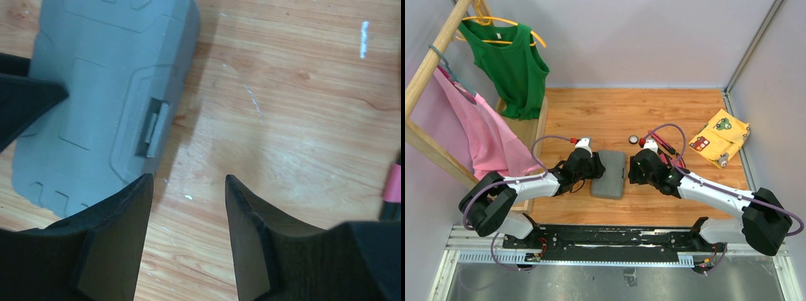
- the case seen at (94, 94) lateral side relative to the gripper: left
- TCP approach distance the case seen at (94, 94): 7 cm
